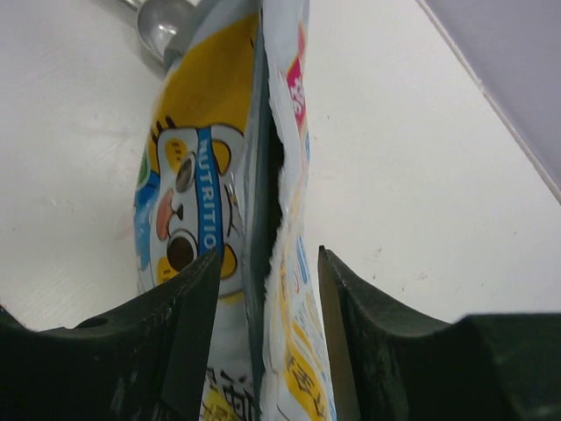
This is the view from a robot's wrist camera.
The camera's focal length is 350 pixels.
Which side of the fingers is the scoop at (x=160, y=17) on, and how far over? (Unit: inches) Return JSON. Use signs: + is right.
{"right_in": -5.3}
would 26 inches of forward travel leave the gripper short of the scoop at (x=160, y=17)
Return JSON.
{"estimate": false}
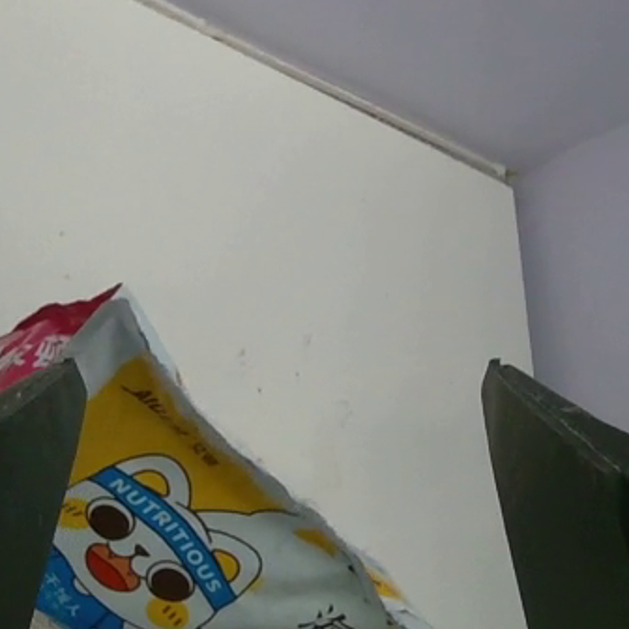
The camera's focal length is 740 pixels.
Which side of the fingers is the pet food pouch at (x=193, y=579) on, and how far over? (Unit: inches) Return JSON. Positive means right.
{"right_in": -2.2}
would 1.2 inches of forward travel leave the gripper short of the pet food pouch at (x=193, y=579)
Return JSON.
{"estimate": true}
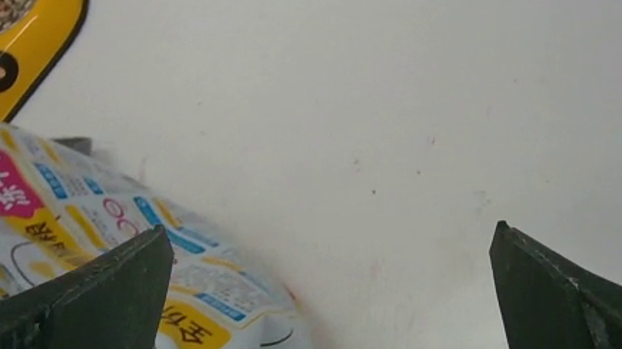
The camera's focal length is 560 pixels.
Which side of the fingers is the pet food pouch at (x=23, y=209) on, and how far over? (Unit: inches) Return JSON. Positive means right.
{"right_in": -7.7}
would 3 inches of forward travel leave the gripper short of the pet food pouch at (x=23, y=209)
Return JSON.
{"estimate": true}
